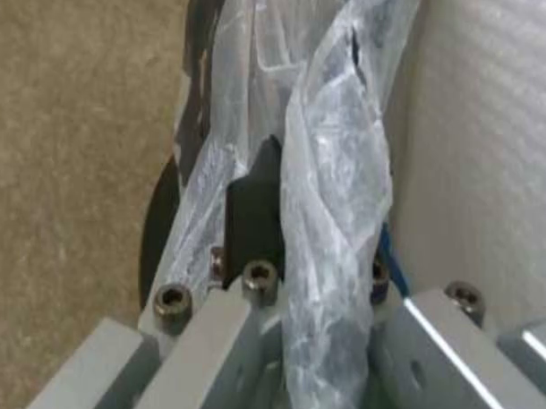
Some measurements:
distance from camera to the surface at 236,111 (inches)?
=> 6.0 inches
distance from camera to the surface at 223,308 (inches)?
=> 3.5 inches
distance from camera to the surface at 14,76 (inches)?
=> 12.8 inches
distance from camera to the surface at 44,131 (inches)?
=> 12.6 inches
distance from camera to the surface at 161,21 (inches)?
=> 15.3 inches
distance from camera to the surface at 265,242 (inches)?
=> 4.6 inches
